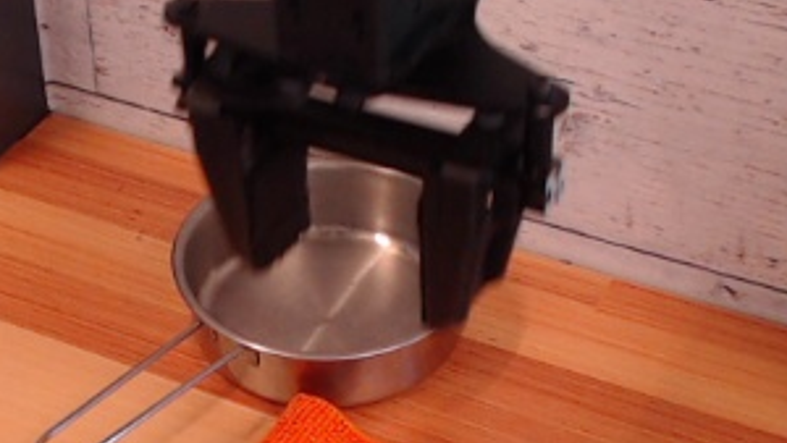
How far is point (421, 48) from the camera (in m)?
0.356
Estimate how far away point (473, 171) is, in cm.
34.8
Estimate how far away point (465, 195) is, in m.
0.351
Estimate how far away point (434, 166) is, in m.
0.356
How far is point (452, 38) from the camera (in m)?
0.360
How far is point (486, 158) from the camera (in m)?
0.350
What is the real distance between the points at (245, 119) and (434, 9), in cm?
5.3
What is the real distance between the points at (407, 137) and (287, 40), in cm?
3.5
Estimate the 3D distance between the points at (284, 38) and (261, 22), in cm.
1.9
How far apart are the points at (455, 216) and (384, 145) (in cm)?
2.6
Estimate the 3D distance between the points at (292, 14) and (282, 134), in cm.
4.0
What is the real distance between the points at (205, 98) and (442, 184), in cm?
6.4
